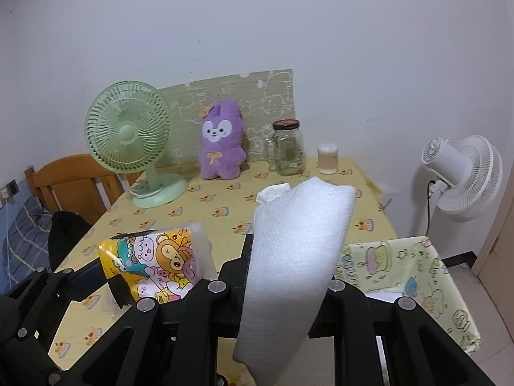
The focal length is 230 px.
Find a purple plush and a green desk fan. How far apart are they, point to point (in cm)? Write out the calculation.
Purple plush: pixel (223, 156), depth ≈ 62.2 cm
Green desk fan: pixel (129, 116), depth ≈ 41.9 cm
Offset across the image ≈ 19.0 cm
Depth offset = 62.2 − 41.9 = 20.3 cm
Total distance = √(offset across the image² + depth offset²) = √(19.0² + 20.3²) = 27.8 cm
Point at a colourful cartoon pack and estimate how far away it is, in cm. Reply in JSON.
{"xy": [156, 263], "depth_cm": 11.4}
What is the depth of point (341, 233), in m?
0.068
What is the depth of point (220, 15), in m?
0.538
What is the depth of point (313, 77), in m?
0.625
